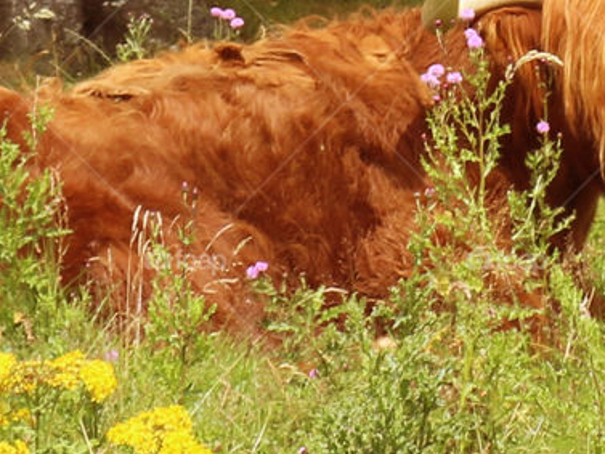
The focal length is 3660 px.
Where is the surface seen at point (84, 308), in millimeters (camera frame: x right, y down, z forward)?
(-520, 195, 8771)

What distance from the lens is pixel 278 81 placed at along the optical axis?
411 inches

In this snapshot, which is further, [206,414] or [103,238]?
[103,238]

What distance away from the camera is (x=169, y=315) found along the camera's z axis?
25.1ft

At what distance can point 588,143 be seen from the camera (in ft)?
33.4

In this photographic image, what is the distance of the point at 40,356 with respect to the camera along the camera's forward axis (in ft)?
25.0

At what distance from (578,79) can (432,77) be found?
41.6 inches

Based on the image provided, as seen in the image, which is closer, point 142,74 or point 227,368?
point 227,368

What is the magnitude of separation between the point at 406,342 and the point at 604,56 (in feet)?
12.0

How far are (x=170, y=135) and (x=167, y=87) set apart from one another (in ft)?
1.23

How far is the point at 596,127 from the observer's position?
9955 mm

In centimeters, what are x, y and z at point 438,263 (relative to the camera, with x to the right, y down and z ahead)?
(28, 8, 760)

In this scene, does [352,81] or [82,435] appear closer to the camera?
[82,435]

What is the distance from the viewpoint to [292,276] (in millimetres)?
10030

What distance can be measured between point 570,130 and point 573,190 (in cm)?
41

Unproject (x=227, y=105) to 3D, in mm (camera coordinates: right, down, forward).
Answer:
(-212, -343, 10307)

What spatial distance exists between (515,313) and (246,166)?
2363 mm

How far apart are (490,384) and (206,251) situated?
99.0 inches

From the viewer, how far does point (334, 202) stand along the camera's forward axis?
10155 mm

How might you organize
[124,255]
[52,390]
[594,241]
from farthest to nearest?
[594,241] > [124,255] > [52,390]

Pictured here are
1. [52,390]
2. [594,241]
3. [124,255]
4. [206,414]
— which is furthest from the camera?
[594,241]

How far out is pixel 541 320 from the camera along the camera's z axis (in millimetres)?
9313

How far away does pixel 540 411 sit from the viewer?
317 inches
